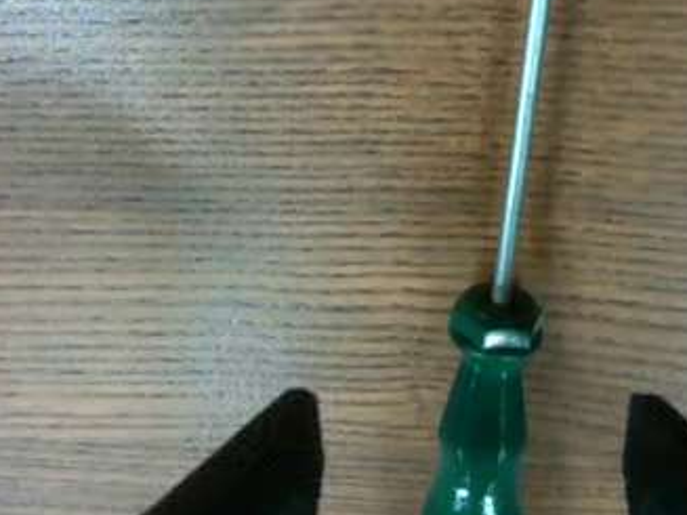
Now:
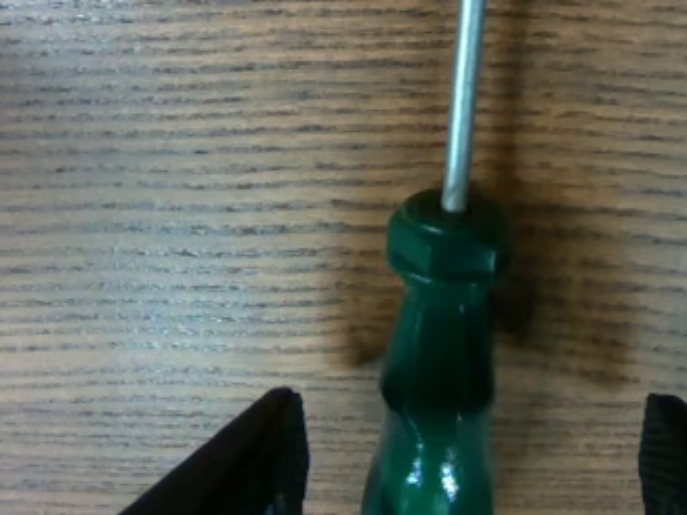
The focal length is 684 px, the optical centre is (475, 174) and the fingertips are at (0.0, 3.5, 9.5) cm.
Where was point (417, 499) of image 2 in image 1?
out of view
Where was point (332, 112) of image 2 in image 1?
[410, 223]
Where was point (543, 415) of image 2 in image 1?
[561, 460]
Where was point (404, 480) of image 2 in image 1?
[453, 509]
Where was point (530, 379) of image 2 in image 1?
[554, 431]
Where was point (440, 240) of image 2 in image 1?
[488, 323]
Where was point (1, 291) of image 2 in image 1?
[140, 349]
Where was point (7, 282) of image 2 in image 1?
[146, 343]
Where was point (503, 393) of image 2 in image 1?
[532, 442]
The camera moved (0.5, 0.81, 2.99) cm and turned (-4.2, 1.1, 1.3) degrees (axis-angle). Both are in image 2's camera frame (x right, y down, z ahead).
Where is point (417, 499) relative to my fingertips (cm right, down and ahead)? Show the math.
Match in image 1: out of view, so can't triangulate
Depth ≈ 9.1 cm
Right of the camera = (x − centre x) × depth / focal length = (417 − 475) × 9.1 / 684 = -0.8 cm
Down from the camera = (y − centre y) × depth / focal length = (499 − 174) × 9.1 / 684 = 4.3 cm
Offset = (right, down, depth) − fingertips = (-0.8, 4.3, 9.1) − (0.0, 3.5, 9.5) = (-0.8, 0.8, -0.4) cm
Would the fingertips close on that exact spot? yes
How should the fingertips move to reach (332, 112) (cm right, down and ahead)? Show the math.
Match in image 1: (410, 223)
Lens distortion: small
Corrected for the turn = (410, 223) rotated by (4.2, -1.1, -1.3) degrees = (397, 174)
Shift in x = 397 − 332 = 65 px
Pixels from centre = 397 − 475 = -78 px
Depth = (focal length × move right − pixels from centre × move ahead) / shift = (684 × 0.5 − (-78) × 2.99) / 65 = (342 − (-233.22)) / 65 = 575.22 / 65 = 8.8 cm
Right of the camera = (x − centre x) × depth / focal length = (332 − 475) × 8.8 / 684 = -1.8 cm
Down from the camera = (y − centre y) × depth / focal length = (112 − 174) × 8.8 / 684 = -0.8 cm
Offset = (right, down, depth) − fingertips = (-1.8, -0.8, 8.8) − (0.0, 3.5, 9.5) = (-1.8, -4.3, -0.7) cm
Would the fingertips close on that exact spot? no
